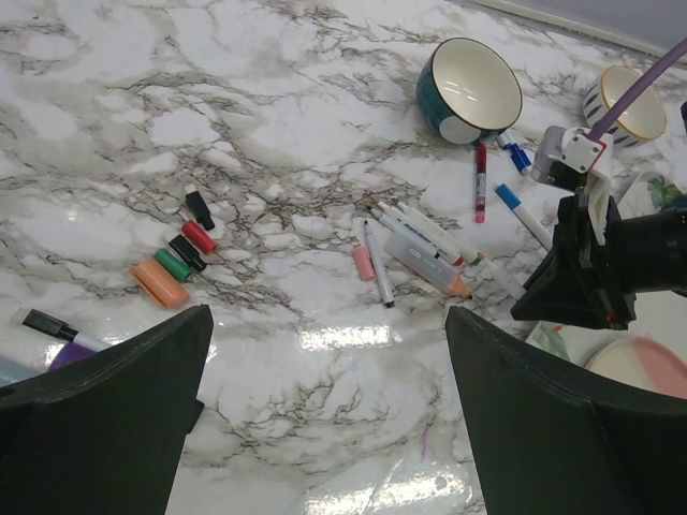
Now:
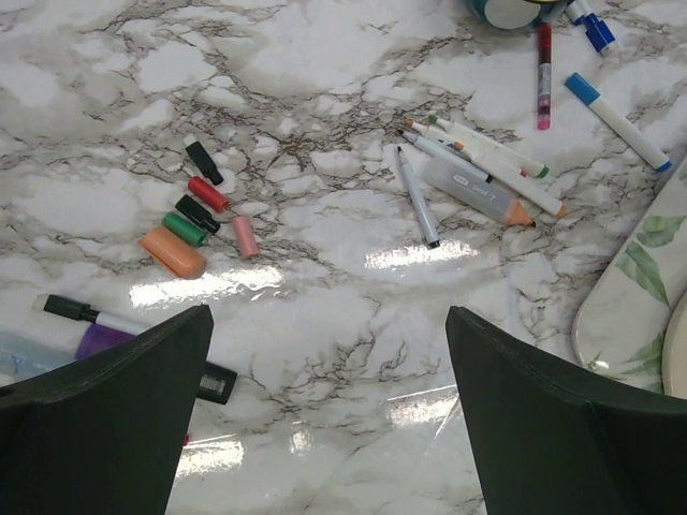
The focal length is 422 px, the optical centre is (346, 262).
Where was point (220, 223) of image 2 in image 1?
[207, 264]
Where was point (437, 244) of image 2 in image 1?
[392, 304]
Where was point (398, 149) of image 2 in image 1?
[365, 222]
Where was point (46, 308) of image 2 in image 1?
[25, 322]
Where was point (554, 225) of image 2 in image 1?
[486, 300]
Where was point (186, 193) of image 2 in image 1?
[180, 233]
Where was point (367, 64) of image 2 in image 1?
[345, 152]
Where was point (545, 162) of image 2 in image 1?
[480, 248]
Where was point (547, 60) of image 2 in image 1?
[483, 171]
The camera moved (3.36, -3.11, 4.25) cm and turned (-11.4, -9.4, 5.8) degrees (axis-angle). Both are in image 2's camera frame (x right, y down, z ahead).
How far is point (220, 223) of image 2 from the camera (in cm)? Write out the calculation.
Same point in image 1: (207, 264)
Lens distortion: small
Corrected for the turn = (207, 264) rotated by (11.4, 9.4, -5.8) degrees = (276, 191)
Disparity in x = 276 - 220 = 56 px
Pixels from centre = 276 - 346 = -70 px
Depth = (focal length * move right - pixels from centre * move ahead) / disparity = (422 * 3.36 - (-70) * 4.25) / 56 = (1417.92 - (-297.5)) / 56 = 1715.42 / 56 = 30.6 cm
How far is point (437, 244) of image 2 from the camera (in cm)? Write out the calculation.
Same point in image 1: (392, 304)
Lens distortion: small
Corrected for the turn = (392, 304) rotated by (11.4, 9.4, -5.8) degrees = (464, 211)
Disparity in y = 211 - 244 = -33 px
Pixels from centre = 211 - 262 = -51 px
Depth = (focal length * move down - pixels from centre * move ahead) / disparity = (422 * (-3.11) - (-51) * 4.25) / (-33) = (-1312.42 - (-216.75)) / (-33) = -1095.67 / (-33) = 33.2 cm
